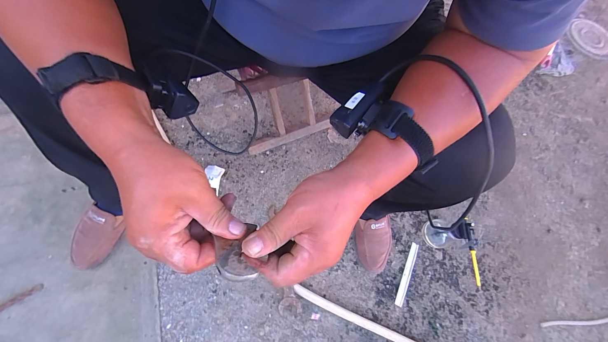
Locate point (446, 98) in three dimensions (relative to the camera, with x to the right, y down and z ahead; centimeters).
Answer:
(14.3, -7.3, 25.9)

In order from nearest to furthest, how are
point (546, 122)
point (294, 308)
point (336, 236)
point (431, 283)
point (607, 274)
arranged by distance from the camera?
point (336, 236), point (294, 308), point (431, 283), point (607, 274), point (546, 122)

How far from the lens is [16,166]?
631 mm

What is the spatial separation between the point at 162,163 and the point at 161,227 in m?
0.051

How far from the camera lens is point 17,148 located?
645 mm

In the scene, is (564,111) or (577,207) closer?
(577,207)

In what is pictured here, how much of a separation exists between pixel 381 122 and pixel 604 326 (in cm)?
106.6

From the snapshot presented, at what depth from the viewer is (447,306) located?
71.5 cm

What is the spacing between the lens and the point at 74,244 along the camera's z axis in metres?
0.554

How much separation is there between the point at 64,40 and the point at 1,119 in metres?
0.751

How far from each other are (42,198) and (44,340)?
313 mm

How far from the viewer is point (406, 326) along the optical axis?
67.6 centimetres

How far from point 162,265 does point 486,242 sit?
3.051ft

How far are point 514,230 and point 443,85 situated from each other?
0.847 metres

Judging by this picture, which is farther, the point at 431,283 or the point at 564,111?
the point at 564,111

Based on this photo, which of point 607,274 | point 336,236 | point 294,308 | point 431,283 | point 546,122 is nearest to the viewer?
point 336,236

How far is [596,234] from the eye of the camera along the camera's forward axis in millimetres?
908

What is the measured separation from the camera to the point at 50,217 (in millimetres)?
620

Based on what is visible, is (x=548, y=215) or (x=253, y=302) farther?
(x=548, y=215)

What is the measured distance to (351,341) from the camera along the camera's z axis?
0.643m

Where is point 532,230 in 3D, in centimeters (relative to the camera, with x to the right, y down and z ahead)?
(76.1, 19.9, 86.0)

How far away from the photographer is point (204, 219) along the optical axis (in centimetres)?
22.6

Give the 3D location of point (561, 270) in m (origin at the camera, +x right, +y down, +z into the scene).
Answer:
(0.817, 0.317, 0.820)
